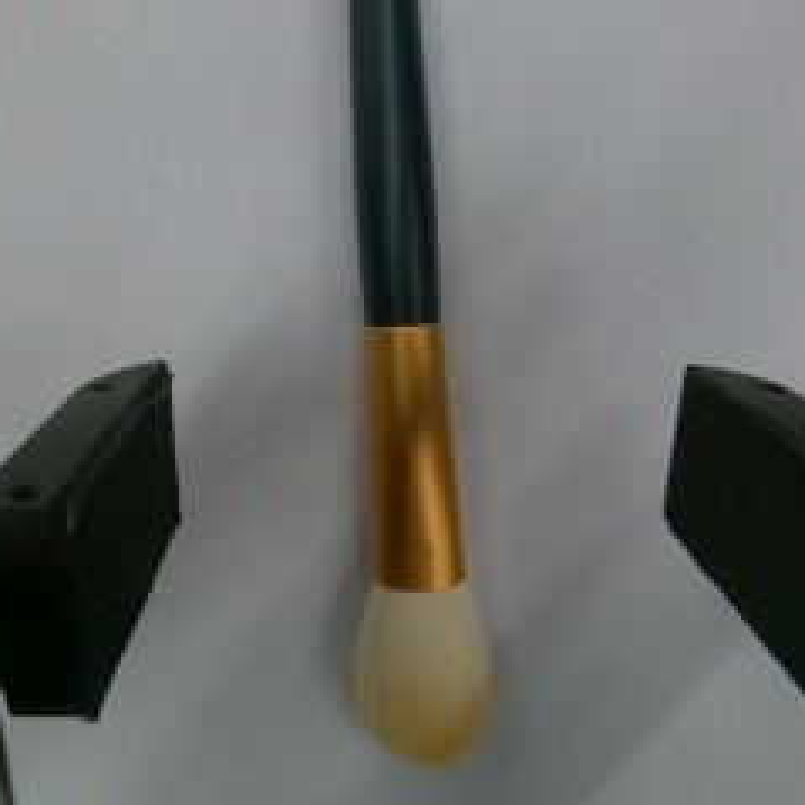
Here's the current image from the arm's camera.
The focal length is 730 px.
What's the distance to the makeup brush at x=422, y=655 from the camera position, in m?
About 0.125 m from the camera.
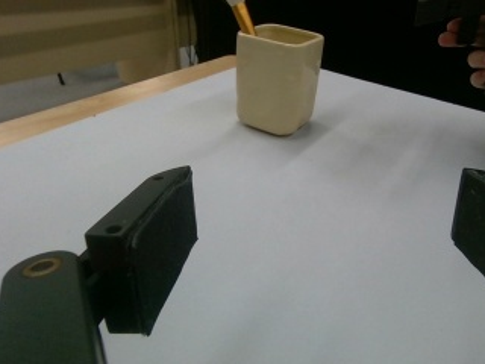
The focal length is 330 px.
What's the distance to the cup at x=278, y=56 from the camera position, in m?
About 0.348 m from the camera.
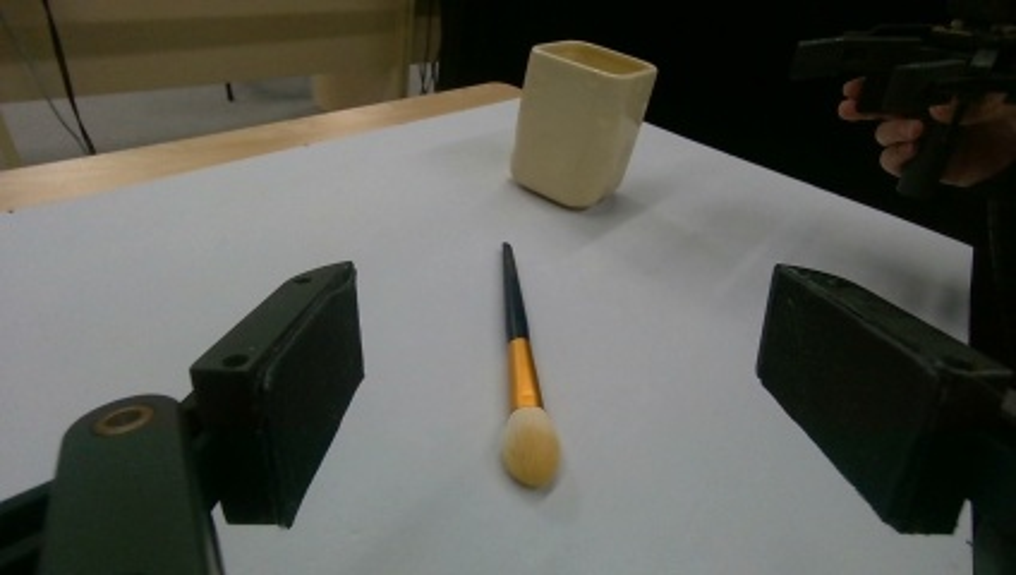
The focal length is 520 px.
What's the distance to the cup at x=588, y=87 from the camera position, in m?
About 0.369 m from the camera.
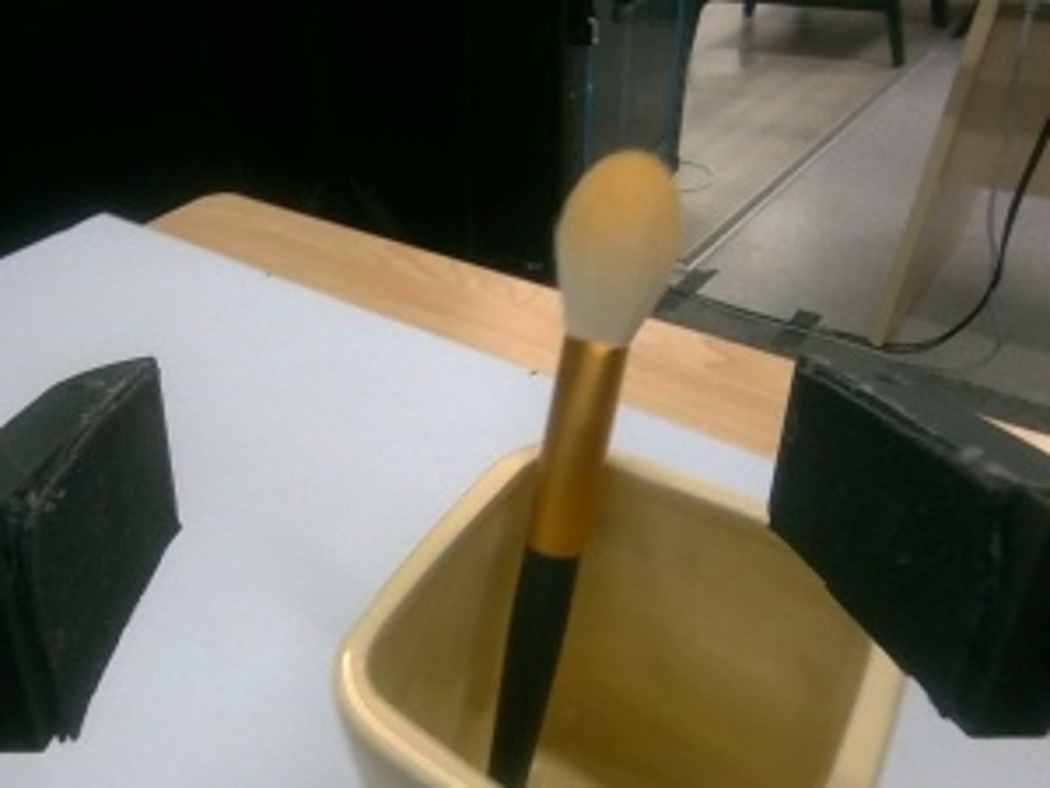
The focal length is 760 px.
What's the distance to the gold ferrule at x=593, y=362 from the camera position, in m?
About 0.151 m from the camera.
